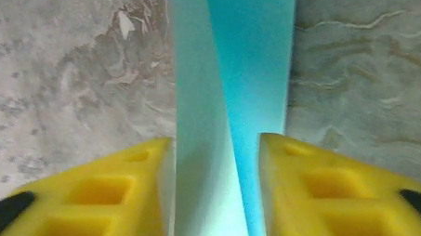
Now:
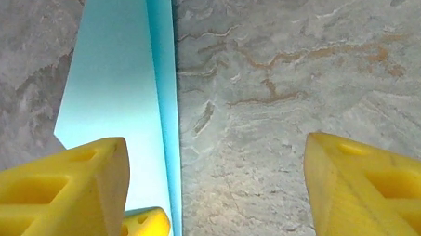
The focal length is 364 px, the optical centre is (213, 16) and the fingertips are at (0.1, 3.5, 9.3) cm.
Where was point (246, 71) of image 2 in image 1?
[419, 93]
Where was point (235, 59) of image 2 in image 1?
[392, 69]
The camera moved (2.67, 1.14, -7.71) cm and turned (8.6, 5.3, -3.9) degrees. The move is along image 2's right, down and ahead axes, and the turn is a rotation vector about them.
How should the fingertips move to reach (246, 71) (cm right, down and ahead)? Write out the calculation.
Same point in image 1: (419, 93)
Lens distortion: small
With the camera's turn undone = (419, 93) rotated by (-8.6, -5.3, 3.9) degrees = (377, 160)
Shift in x = 377 − 246 = 131 px
Pixels from centre = 377 − 213 = 164 px
Depth = (focal length × move right − pixels from centre × move ahead) / shift = (364 × 2.67 − 164 × (-7.71)) / 131 = (971.88 − (-1264.44)) / 131 = 2236.32 / 131 = 17.1 cm
Right of the camera = (x − centre x) × depth / focal length = (246 − 213) × 17.1 / 364 = 1.6 cm
Down from the camera = (y − centre y) × depth / focal length = (71 − 16) × 17.1 / 364 = 2.6 cm
From the fingertips = (right, down, depth) − fingertips = (1.6, 2.6, 17.1) − (0.1, 3.5, 9.3) = (1.5, -0.9, 7.8) cm
Would the fingertips close on that exact spot? no
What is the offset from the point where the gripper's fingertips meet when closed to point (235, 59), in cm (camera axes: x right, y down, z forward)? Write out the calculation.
Same point in image 1: (392, 69)
Lens distortion: small
With the camera's turn undone = (392, 69) rotated by (-8.6, -5.3, 3.9) degrees = (352, 134)
Shift in x = 352 − 235 = 117 px
Pixels from centre = 352 − 213 = 139 px
Depth = (focal length × move right − pixels from centre × move ahead) / shift = (364 × 2.67 − 139 × (-7.71)) / 117 = (971.88 − (-1071.69)) / 117 = 2043.57 / 117 = 17.5 cm
Right of the camera = (x − centre x) × depth / focal length = (235 − 213) × 17.5 / 364 = 1.1 cm
Down from the camera = (y − centre y) × depth / focal length = (59 − 16) × 17.5 / 364 = 2.1 cm
From the fingertips = (right, down, depth) − fingertips = (1.1, 2.1, 17.5) − (0.1, 3.5, 9.3) = (1.0, -1.4, 8.2) cm
Would the fingertips close on that exact spot? no
